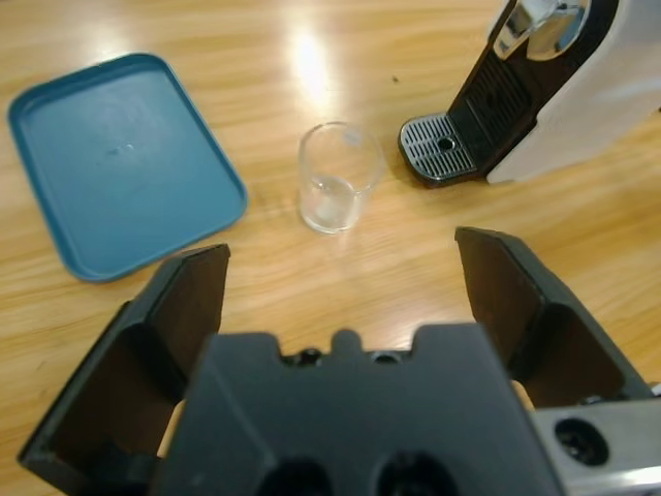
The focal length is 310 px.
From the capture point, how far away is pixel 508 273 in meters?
0.088

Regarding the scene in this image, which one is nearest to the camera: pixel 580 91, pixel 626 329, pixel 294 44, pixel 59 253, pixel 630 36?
pixel 630 36

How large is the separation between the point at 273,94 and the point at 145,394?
1.232 ft

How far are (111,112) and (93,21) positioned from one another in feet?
0.495

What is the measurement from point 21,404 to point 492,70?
1.633 feet

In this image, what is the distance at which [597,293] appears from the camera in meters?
0.348

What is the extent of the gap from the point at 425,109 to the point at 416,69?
6.7cm

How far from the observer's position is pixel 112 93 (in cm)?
33.1

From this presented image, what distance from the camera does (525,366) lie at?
3.31 inches

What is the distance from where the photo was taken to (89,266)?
0.901ft

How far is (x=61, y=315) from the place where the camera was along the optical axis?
0.850ft

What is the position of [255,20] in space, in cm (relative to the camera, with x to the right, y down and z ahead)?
(-10.7, -32.5, 39.9)

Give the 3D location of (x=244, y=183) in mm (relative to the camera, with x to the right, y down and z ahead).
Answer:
(-98, -89, 323)

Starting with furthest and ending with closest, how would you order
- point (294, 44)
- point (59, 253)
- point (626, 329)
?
1. point (294, 44)
2. point (626, 329)
3. point (59, 253)

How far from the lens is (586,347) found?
0.067 m

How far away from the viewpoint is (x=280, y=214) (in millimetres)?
318

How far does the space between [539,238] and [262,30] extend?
0.433m

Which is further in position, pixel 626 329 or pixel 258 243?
pixel 626 329

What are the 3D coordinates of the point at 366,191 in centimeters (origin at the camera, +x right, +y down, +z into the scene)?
(2.5, -6.7, 27.0)

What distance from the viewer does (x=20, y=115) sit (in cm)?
30.4

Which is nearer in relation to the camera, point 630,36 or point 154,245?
point 630,36

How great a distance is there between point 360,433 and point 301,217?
11.45 inches

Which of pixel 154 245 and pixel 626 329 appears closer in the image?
pixel 154 245
